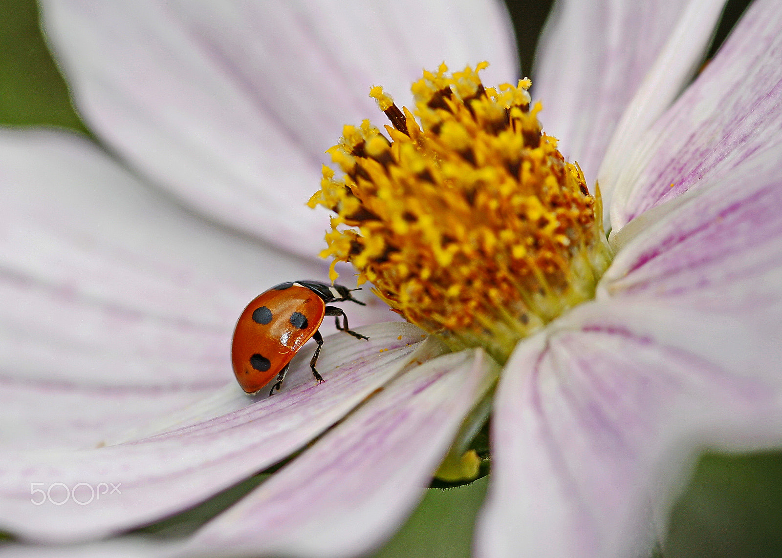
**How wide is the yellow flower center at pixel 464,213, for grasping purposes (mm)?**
13

